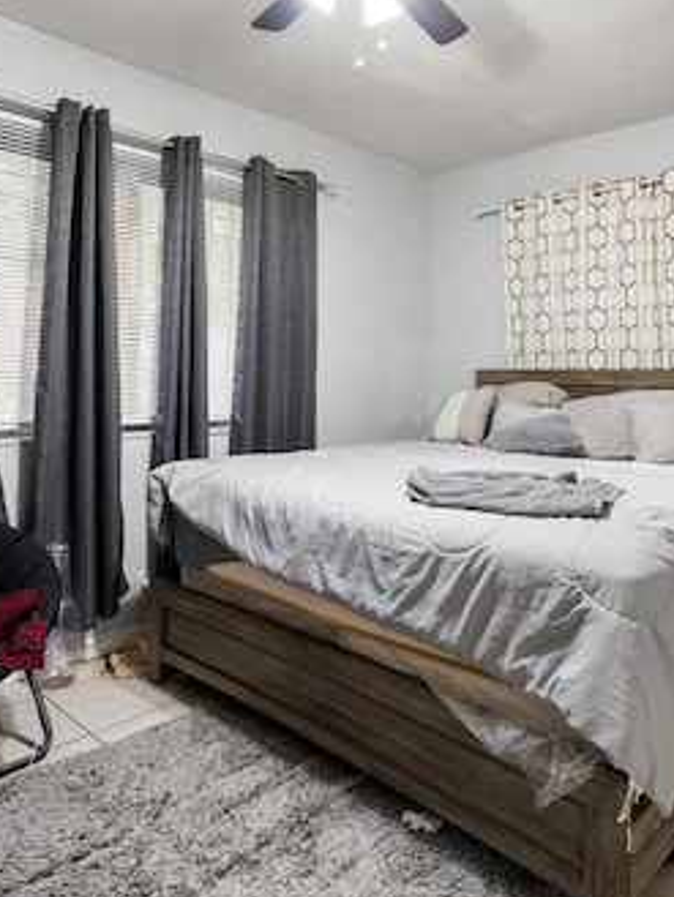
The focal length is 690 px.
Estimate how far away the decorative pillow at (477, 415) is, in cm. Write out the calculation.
Opposite edges: (484, 386), (467, 444)
True size ≈ 30.9 cm
Size in the image = √((484 − 467)² + (444 − 386)²) = 60 px
Depth = focal length × true size / size in the image = 690 × 30.9 / 60 = 355.4 cm
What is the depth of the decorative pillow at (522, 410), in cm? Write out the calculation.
Opposite edges: (488, 436), (559, 404)
True size ≈ 36.8 cm
Size in the image = √((559 − 488)² + (436 − 404)²) = 78 px
Depth = focal length × true size / size in the image = 690 × 36.8 / 78 = 325.5 cm
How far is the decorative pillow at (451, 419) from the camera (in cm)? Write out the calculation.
Opposite edges: (459, 390), (442, 442)
True size ≈ 28.9 cm
Size in the image = √((459 − 442)² + (442 − 390)²) = 55 px
Depth = focal length × true size / size in the image = 690 × 28.9 / 55 = 362.6 cm
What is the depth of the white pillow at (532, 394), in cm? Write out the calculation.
Opposite edges: (496, 391), (568, 395)
True size ≈ 36.8 cm
Size in the image = √((568 − 496)² + (395 − 391)²) = 72 px
Depth = focal length × true size / size in the image = 690 × 36.8 / 72 = 352.7 cm
